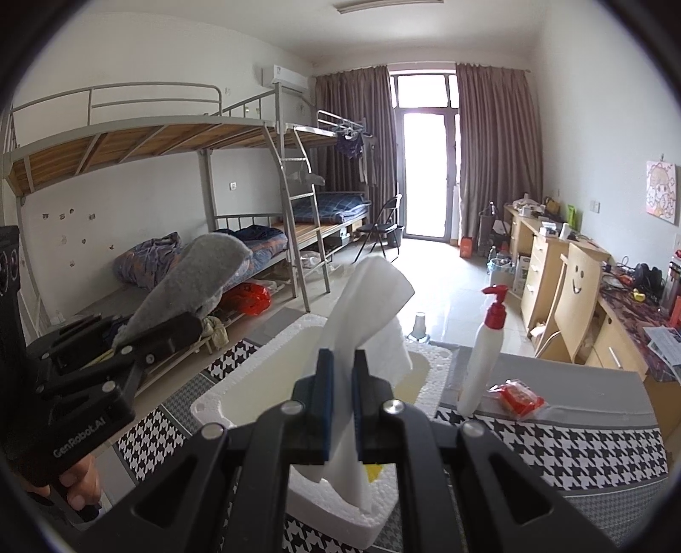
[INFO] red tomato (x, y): Not in this picture
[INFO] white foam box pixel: (291,356)
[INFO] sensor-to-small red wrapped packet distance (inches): 12
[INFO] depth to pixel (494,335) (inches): 11
